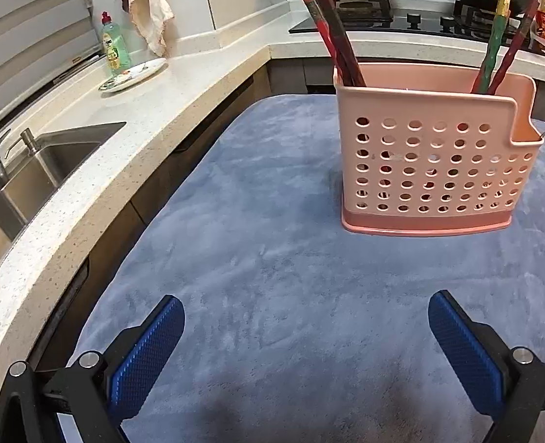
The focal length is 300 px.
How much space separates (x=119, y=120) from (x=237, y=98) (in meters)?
0.24

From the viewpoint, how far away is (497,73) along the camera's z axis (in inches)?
6.51

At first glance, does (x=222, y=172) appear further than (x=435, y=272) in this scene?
Yes

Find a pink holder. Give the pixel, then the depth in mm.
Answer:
(435, 163), 204 mm

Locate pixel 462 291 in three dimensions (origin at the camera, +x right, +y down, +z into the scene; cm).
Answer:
(15.9, 6.2, 21.3)

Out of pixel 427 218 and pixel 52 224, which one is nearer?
pixel 427 218

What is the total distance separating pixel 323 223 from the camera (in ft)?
0.96

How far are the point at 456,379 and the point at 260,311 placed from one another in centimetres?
16.6

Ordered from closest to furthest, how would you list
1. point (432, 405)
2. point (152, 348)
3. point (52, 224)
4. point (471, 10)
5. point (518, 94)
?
point (152, 348) → point (432, 405) → point (518, 94) → point (52, 224) → point (471, 10)

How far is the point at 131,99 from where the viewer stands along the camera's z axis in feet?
1.81

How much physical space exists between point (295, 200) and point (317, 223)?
0.137 feet

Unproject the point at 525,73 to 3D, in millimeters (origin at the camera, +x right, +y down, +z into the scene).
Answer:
(557, -327, 428)

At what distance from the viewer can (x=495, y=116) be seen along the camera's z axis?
0.529 ft

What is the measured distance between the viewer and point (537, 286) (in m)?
0.19

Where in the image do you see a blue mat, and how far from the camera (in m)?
(283, 280), 0.259 m

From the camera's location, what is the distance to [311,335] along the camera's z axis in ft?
0.72

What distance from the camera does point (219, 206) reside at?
1.113 feet

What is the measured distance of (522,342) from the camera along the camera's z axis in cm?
16.5

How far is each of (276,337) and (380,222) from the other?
0.459 ft
